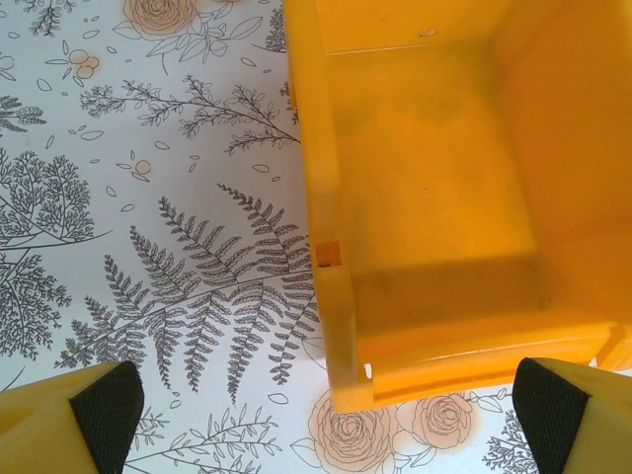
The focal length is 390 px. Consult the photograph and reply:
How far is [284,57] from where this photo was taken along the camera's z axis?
0.669 feet

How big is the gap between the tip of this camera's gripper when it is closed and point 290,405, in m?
0.09

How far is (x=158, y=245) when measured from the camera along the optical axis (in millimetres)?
186

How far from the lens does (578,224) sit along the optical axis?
0.543 ft

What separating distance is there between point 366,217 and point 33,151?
6.74 inches

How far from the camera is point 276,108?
7.84 inches

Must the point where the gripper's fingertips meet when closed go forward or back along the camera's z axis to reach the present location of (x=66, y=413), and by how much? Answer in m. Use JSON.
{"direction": "back", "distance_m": 0.025}

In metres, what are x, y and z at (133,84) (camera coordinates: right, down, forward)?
(-0.097, -0.080, 0.200)

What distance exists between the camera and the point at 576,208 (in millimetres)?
165

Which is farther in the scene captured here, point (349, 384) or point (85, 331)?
point (85, 331)

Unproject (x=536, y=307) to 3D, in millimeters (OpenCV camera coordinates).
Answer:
(104, 33, 182)

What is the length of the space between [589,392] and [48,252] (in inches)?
8.44

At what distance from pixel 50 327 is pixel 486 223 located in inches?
8.40

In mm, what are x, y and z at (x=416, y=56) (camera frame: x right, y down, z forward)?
(51, -95, 201)

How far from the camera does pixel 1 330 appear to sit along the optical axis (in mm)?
177

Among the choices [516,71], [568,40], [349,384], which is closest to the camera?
[349,384]

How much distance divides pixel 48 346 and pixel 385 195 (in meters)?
0.17

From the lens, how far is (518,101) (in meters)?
0.19

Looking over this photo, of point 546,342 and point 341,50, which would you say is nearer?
point 546,342

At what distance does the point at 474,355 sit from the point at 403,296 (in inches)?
1.87

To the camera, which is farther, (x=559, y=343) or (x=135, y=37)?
(x=135, y=37)

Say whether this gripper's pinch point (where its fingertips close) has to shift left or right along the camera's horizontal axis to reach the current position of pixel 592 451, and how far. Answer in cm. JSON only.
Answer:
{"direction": "right", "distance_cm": 4.7}

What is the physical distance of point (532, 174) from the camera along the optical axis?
7.42 inches

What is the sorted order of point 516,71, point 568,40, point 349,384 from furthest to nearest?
point 516,71 → point 568,40 → point 349,384

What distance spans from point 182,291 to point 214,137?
0.08 metres

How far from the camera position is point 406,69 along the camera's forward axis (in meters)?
0.20

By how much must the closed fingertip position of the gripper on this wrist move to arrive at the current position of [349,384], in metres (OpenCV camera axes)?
(0.009, 0.017, 0.041)
